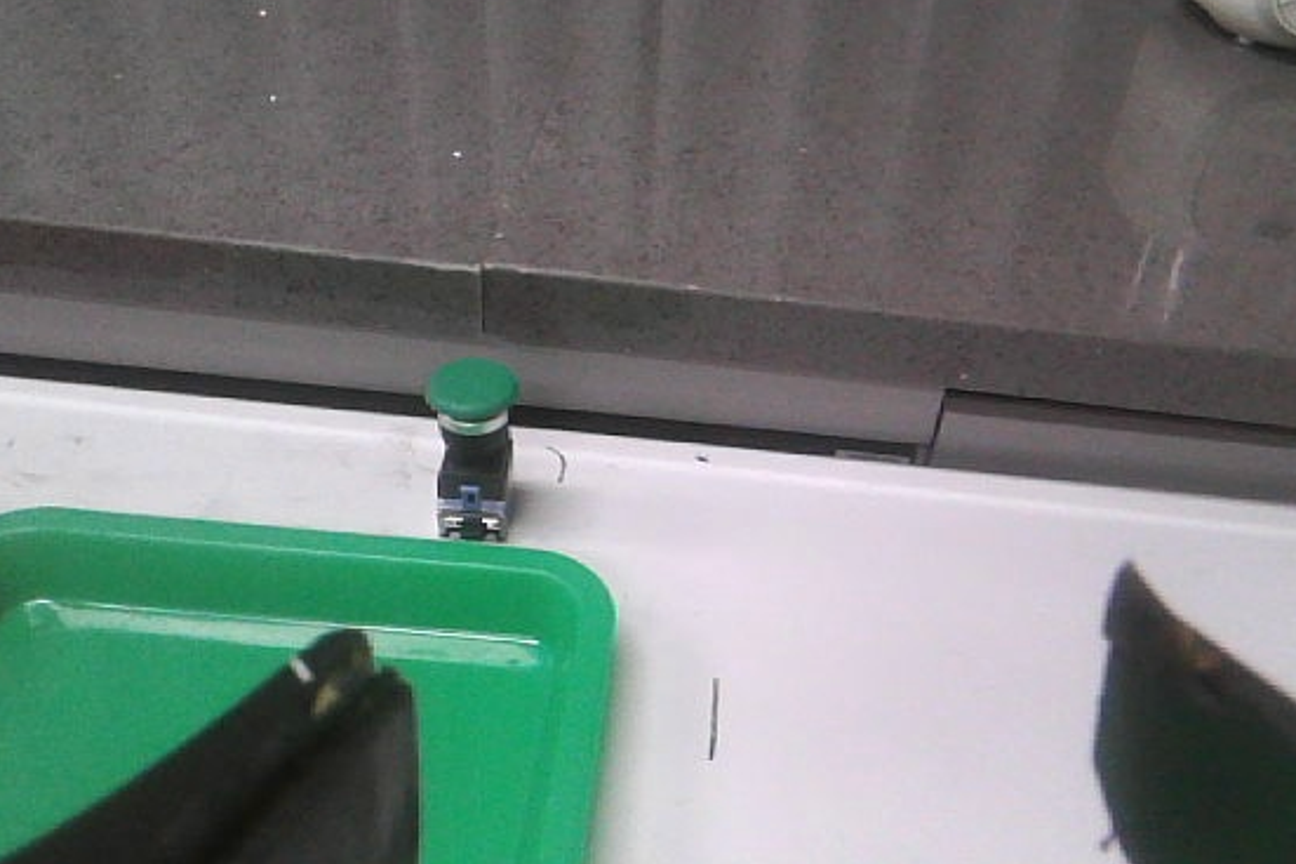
Grasp planning: width of the green button at x=466, y=389?
Close to 0.036 metres.
Tell me the distance between the camera and the green button at x=466, y=389.
The green button at x=466, y=389 sits about 0.483 metres away.
